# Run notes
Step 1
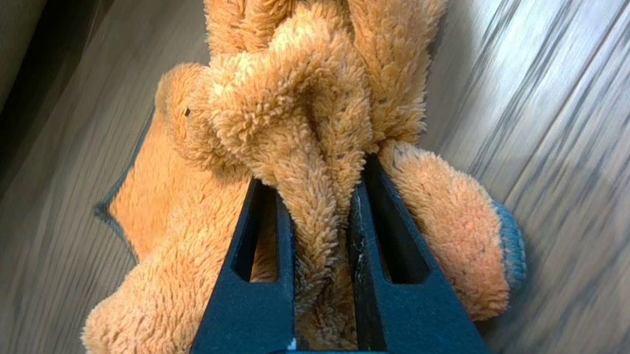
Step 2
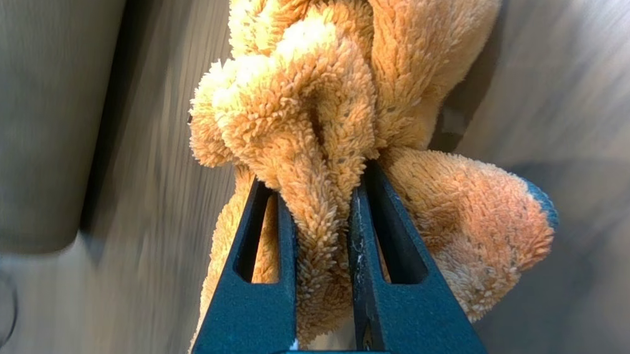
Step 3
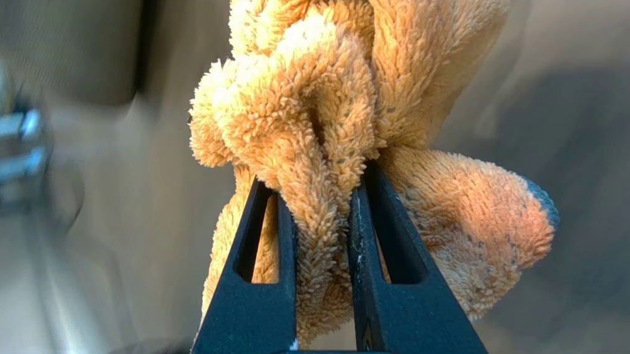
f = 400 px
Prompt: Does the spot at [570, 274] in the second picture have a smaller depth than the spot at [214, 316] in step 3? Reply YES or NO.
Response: NO

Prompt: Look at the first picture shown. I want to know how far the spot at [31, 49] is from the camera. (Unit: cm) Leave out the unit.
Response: 18.7

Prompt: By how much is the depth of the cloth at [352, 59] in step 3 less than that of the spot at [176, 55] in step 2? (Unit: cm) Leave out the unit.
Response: 21.1

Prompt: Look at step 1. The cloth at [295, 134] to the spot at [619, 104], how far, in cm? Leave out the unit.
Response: 8.4

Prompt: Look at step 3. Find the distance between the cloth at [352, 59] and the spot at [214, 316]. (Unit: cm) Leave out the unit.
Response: 6.0

